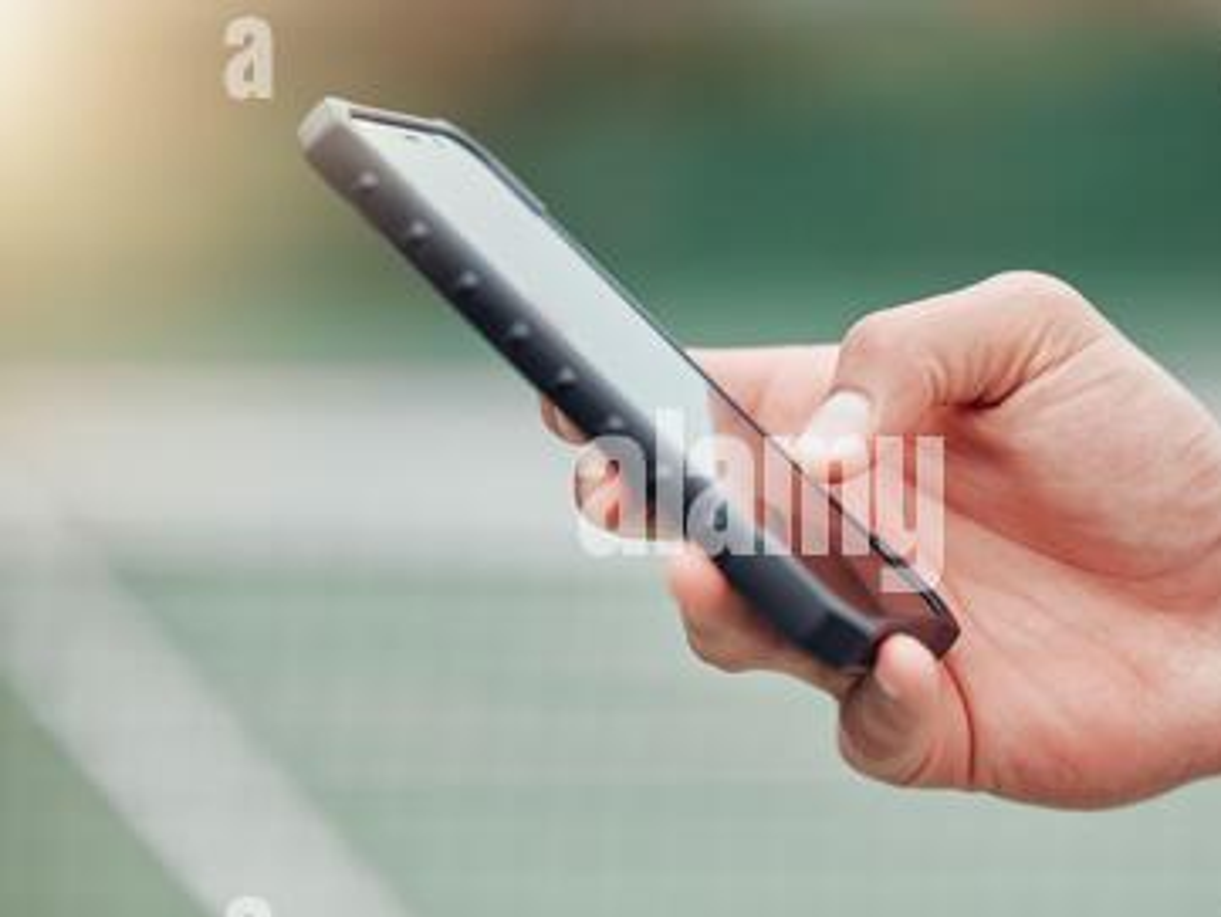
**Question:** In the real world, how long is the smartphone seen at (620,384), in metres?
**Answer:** 0.147

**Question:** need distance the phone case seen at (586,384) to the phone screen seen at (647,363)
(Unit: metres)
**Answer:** 0.028

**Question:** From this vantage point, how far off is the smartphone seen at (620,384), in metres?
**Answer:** 0.480

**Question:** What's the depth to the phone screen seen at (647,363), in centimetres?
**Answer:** 50.1

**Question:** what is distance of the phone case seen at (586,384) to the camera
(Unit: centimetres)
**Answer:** 47.5

